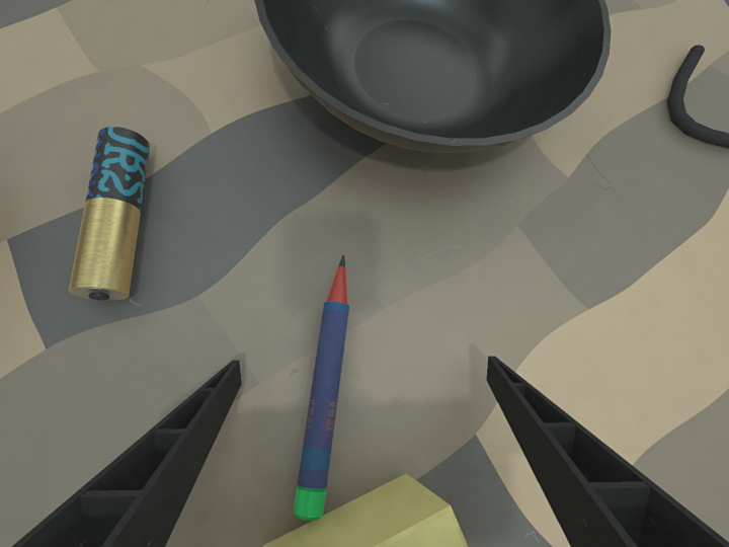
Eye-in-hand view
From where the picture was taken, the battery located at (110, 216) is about 14.8 centimeters away.
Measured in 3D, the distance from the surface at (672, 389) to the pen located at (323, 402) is 14.5 centimeters.
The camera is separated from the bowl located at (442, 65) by 20.5 centimeters.
